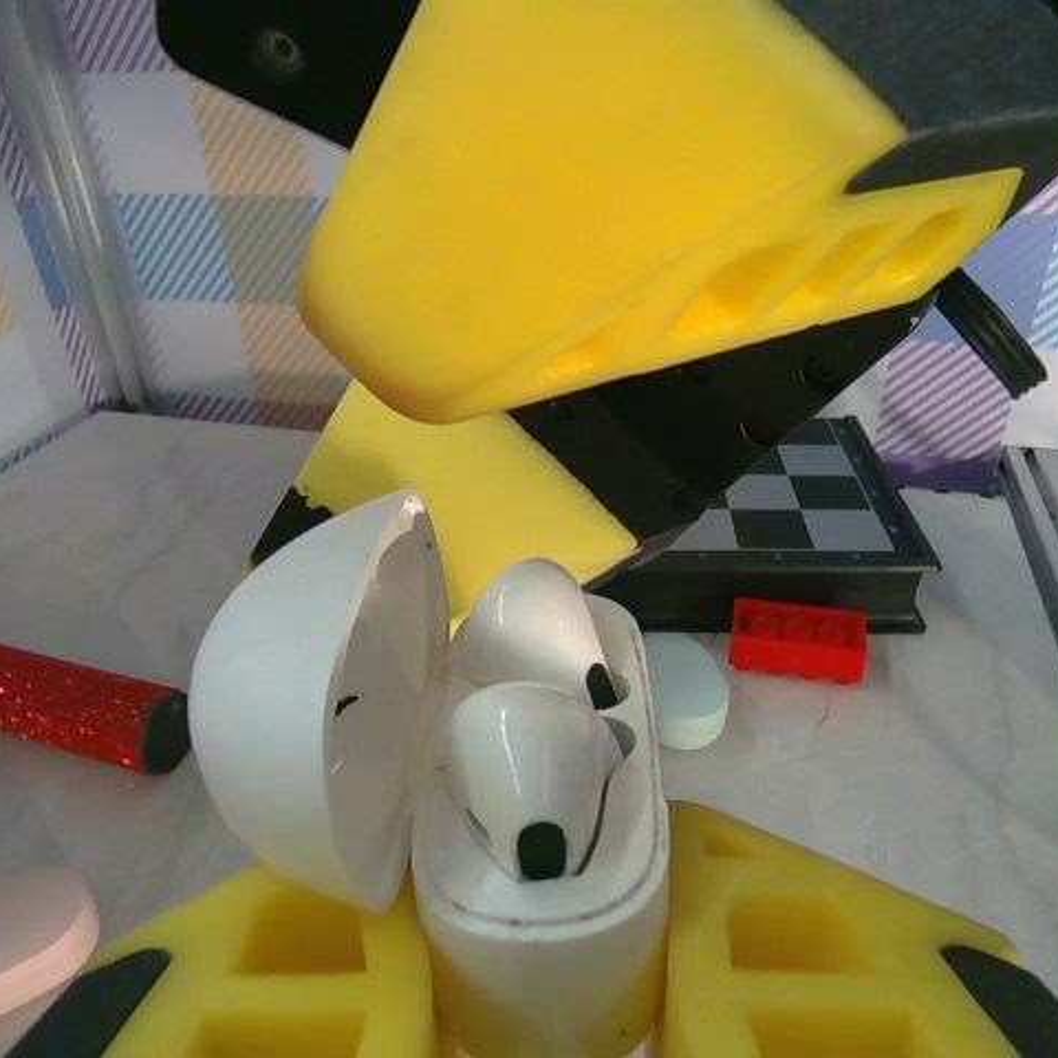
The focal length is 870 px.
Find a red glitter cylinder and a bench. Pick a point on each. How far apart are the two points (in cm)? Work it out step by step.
Red glitter cylinder: pixel (7, 688), depth ≈ 38.9 cm
Bench: pixel (999, 750), depth ≈ 38.4 cm
Gap across the image ≈ 44.8 cm
Depth gap = 38.9 - 38.4 = 0.5 cm
Distance = √(gap across the image² + depth gap²) = √(44.8² + 0.5²) = 44.8 cm
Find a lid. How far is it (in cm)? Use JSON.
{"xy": [303, 717], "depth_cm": 5.9}
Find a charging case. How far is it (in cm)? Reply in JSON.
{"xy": [532, 893], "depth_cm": 6.0}
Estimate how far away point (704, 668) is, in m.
0.400
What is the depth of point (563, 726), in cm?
6.4
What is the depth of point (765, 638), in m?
0.422
